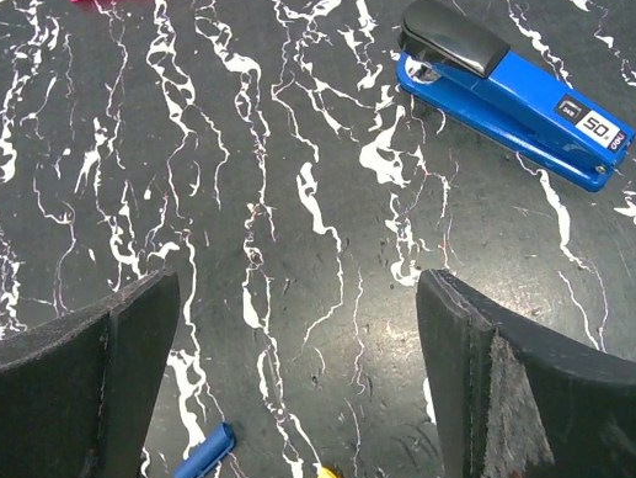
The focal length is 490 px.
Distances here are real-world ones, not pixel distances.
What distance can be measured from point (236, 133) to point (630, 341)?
0.914ft

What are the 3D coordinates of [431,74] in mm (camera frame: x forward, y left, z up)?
(315, -75, 109)

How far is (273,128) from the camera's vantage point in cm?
34.5

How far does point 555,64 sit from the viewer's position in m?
0.306

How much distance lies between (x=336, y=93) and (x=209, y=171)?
107 millimetres

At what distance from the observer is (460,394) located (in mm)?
108

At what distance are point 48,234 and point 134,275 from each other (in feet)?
0.286

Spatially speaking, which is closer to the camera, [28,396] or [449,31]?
[28,396]

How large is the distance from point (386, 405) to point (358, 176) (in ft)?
0.468

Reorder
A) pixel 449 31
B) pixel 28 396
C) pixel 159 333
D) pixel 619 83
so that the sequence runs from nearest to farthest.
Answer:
pixel 28 396, pixel 159 333, pixel 449 31, pixel 619 83

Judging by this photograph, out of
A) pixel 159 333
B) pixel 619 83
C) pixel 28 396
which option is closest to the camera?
pixel 28 396

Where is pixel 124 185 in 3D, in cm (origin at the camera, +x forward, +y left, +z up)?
(36.4, 14.6, 4.0)

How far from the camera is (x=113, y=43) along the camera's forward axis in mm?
407

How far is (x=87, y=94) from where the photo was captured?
399 millimetres

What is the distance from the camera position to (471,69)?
263 millimetres

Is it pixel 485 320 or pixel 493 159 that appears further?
pixel 493 159

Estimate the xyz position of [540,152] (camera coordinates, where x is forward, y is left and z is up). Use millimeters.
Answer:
(285, -133, 52)

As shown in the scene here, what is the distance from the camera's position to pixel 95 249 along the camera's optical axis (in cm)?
35.4

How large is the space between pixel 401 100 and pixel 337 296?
13.9cm

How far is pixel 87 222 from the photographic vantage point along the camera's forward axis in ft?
1.192

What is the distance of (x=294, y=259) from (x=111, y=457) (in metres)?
0.219

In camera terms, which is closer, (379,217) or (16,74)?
(379,217)

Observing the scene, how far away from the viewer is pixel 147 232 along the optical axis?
34.8cm
